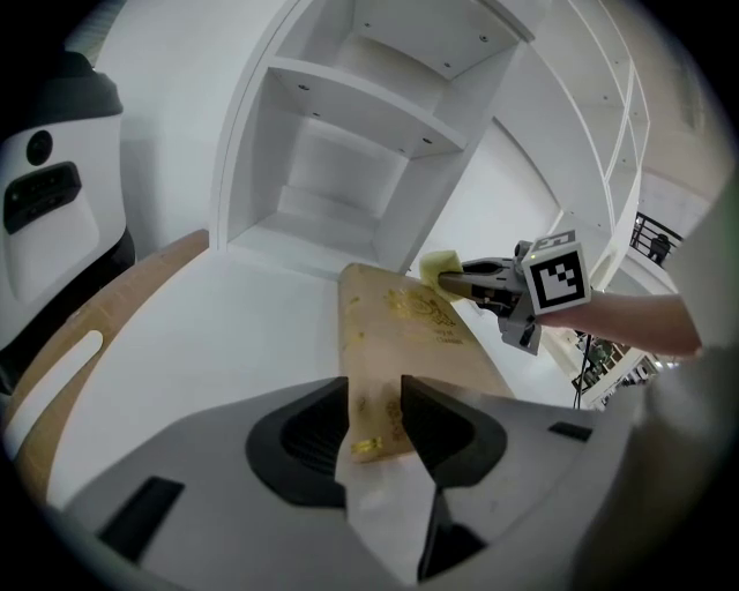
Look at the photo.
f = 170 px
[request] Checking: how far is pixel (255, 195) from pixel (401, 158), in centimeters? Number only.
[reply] 34.9
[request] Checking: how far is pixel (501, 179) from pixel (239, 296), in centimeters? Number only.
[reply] 71.7
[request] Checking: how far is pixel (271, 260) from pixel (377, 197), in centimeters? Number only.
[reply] 32.6
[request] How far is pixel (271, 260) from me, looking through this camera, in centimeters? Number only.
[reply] 22.9
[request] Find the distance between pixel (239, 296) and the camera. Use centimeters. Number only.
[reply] 16.5
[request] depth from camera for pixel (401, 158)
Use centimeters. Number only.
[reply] 37.2
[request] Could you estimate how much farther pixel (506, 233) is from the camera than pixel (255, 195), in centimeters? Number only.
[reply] 30.1
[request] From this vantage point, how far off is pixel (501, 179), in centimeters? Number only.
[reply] 41.8
